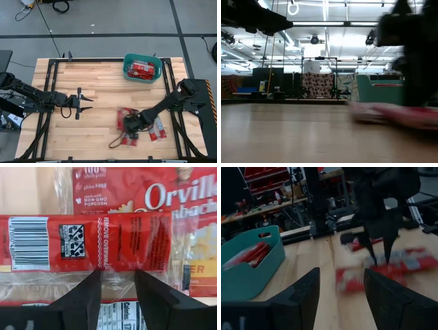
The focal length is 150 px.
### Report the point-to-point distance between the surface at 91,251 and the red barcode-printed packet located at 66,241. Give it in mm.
18mm

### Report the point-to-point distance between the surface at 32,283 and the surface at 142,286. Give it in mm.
75mm

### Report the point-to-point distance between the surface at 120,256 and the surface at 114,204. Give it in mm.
36mm

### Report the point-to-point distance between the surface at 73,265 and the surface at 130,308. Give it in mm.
51mm

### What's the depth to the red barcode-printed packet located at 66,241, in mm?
99mm

